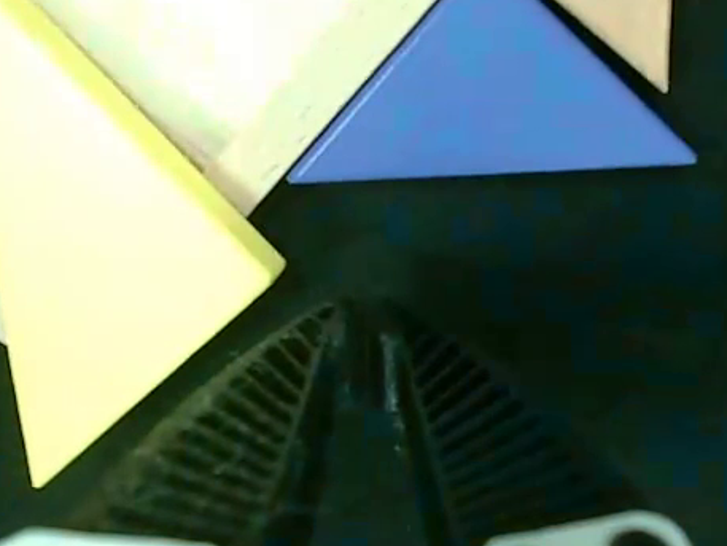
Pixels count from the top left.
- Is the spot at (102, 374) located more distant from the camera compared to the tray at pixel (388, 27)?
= yes
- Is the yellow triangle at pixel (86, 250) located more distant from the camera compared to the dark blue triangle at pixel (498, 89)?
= yes
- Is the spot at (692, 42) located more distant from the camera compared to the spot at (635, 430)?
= no
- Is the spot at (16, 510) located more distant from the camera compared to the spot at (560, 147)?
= yes
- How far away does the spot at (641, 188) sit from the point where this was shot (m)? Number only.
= 0.124
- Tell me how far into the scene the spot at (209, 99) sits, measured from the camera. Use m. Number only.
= 0.122
